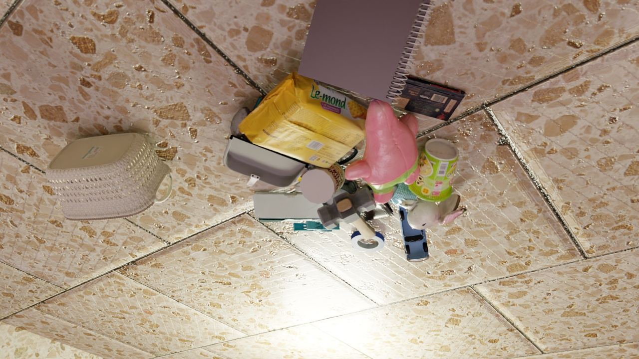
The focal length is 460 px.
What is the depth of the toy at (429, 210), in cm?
104.5
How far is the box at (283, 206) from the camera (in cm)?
117.5
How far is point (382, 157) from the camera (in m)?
0.83
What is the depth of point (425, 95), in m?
0.86
